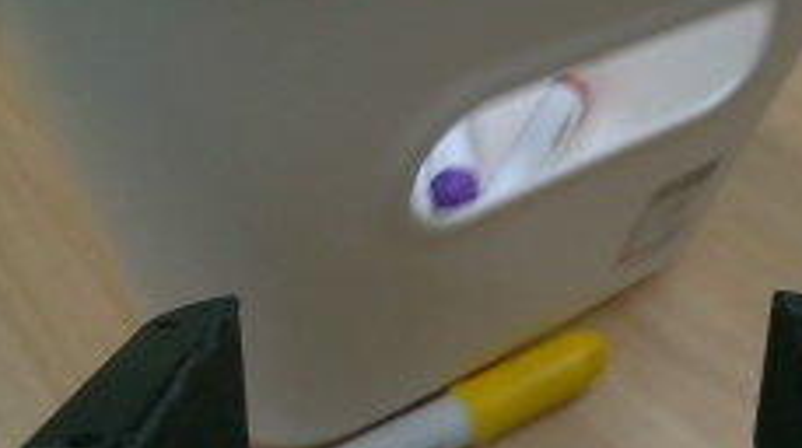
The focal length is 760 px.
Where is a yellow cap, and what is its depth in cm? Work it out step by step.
Position in the image: (527, 383)
Edges: (520, 355), (546, 408)
Apparent size = √((546 − 520)² + (408 − 355)²) = 59 px
Real size ≈ 1.6 cm
Depth = focal length × real size / apparent size = 760 × 1.6 / 59 = 20.6 cm
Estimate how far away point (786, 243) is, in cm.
25.8
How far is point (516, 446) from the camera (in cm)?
20.7
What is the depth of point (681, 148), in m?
0.17
